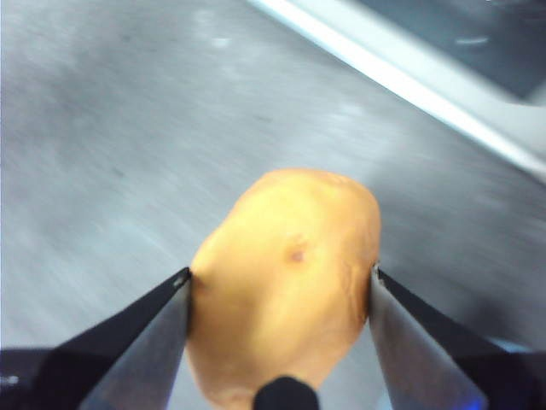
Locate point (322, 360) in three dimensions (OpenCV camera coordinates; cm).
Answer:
(1.3, 4.6, 11.4)

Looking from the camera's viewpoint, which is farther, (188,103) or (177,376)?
(188,103)

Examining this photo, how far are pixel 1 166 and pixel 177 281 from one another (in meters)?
0.282

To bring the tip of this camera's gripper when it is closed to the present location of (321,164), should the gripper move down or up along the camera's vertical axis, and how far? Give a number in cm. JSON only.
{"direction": "up", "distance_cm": 5.5}

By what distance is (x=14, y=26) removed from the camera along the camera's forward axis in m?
0.345

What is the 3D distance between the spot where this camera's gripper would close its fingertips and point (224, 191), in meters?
0.166

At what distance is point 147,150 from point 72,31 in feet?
0.449

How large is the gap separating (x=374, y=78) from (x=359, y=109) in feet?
0.090

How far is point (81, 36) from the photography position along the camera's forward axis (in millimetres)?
334

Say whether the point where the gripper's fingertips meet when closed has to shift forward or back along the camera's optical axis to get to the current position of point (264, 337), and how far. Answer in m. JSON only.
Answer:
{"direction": "back", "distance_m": 0.025}

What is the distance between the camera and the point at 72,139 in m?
0.312

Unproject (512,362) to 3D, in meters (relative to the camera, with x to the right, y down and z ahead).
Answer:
(0.038, 0.026, 0.063)

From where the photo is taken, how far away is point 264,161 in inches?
11.52

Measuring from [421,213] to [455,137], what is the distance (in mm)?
62

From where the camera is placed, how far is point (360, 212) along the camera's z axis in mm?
132

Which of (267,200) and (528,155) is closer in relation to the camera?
(267,200)

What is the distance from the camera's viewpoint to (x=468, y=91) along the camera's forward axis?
23.7 cm

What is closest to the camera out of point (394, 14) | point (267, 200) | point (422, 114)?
point (267, 200)

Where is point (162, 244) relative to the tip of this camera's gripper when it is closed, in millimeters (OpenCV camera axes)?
(-87, 5, 152)

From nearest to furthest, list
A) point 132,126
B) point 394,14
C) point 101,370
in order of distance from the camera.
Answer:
1. point 101,370
2. point 394,14
3. point 132,126

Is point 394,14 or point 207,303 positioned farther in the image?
point 394,14

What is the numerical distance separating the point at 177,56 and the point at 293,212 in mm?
249

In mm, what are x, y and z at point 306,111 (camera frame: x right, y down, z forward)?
(21, -72, 298)

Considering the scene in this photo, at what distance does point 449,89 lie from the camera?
247 millimetres

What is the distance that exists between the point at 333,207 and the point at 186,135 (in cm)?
20.7

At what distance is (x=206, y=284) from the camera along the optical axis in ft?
0.389

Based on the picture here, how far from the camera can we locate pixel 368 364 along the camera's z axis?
0.255 metres
